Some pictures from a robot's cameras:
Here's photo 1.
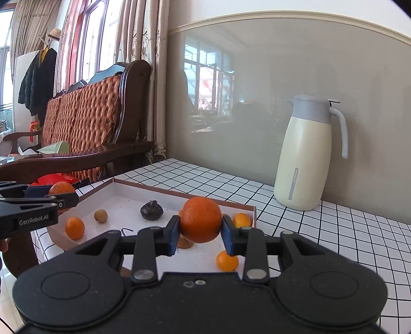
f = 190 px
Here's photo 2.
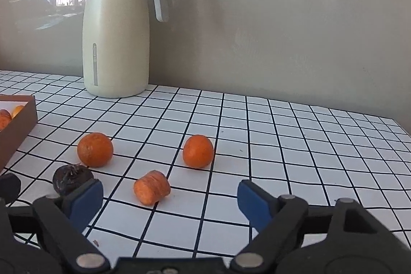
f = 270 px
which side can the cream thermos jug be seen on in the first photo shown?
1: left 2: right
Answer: 2
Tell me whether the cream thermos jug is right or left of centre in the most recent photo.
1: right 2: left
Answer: 2
